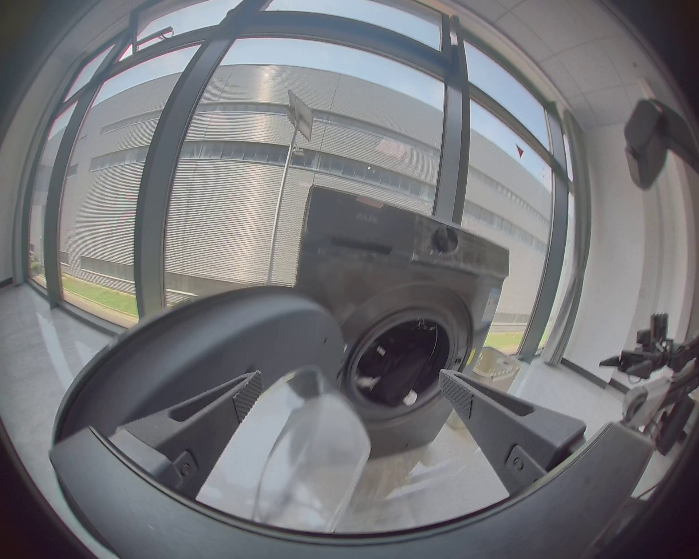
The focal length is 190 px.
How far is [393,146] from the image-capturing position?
87.5 centimetres

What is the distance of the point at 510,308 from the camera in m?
1.254

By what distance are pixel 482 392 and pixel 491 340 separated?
1.705 metres

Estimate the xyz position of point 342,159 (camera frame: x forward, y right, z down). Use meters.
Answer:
(0.841, -0.029, -0.590)

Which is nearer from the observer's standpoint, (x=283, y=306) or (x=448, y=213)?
(x=283, y=306)

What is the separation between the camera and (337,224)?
1.072ft

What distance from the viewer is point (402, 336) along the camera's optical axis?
60.0cm

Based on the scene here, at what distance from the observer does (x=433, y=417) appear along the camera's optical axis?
21.36 inches

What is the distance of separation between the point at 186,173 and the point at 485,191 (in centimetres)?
171.2

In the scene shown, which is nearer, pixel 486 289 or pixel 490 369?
pixel 486 289

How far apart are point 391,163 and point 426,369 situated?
955 mm

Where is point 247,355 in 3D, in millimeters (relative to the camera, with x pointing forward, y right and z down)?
(109, -65, 49)

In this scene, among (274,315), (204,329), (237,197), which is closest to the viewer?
(204,329)

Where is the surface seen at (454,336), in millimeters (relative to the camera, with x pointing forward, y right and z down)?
(479, 299, 163)

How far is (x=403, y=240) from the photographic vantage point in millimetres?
361

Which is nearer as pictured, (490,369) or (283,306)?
(283,306)

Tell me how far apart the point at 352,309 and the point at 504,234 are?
1.328m

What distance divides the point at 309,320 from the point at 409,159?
1.065 m

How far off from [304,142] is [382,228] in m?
0.776

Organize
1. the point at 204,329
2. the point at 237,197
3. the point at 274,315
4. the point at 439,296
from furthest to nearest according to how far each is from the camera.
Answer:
the point at 237,197
the point at 439,296
the point at 274,315
the point at 204,329

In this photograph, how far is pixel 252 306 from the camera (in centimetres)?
12.2

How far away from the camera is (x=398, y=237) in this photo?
0.358 m

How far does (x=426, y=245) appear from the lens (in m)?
0.376
